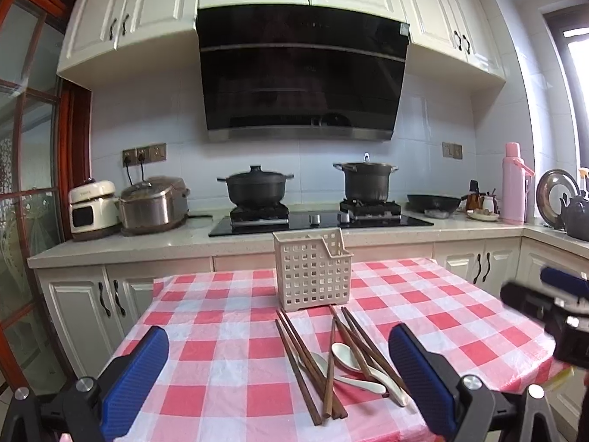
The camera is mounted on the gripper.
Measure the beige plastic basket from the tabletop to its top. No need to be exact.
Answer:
15cm
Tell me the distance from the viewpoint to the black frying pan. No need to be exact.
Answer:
119cm
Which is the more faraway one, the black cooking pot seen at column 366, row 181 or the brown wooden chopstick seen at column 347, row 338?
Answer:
the black cooking pot
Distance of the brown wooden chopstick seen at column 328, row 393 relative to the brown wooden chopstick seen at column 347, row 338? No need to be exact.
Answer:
15cm
